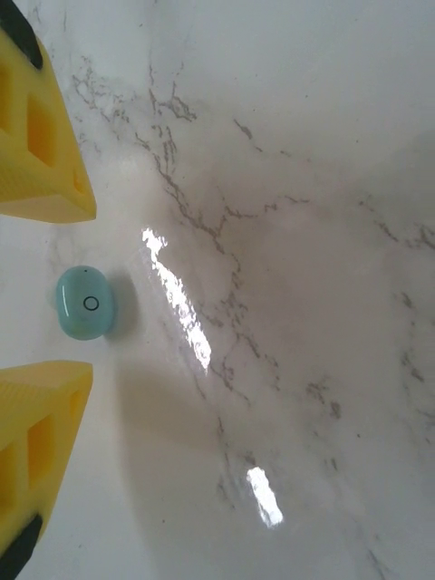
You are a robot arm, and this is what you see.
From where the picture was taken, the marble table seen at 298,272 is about 7.9 centimetres away.
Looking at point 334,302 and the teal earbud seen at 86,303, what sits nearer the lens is point 334,302.
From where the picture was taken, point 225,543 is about 7.7 centimetres away.
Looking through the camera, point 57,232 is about 12.8 centimetres away.
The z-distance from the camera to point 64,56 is 14.7 centimetres.
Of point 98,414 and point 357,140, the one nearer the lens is point 357,140.
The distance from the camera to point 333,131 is 8.0 centimetres.
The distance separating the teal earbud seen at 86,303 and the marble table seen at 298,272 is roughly 5.9 centimetres.
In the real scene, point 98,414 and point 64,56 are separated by 14.3 centimetres, point to point.
